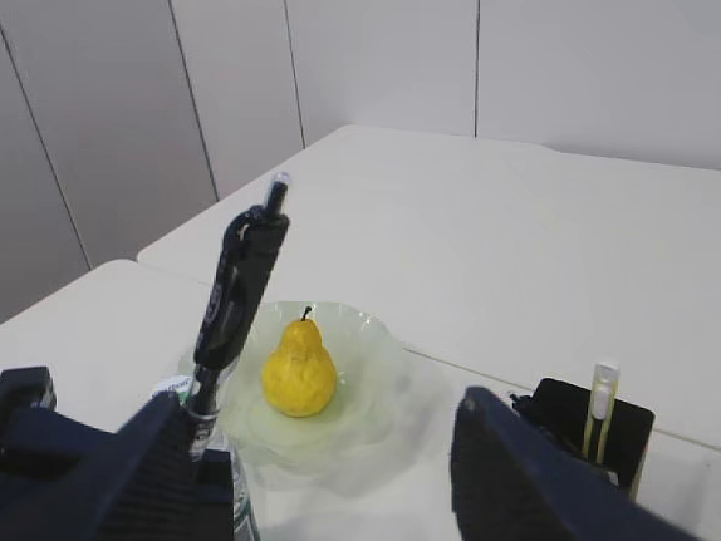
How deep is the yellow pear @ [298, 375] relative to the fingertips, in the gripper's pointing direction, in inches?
About 14.9 in
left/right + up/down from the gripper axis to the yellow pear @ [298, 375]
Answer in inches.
Left 0.4 in and down 9.6 in
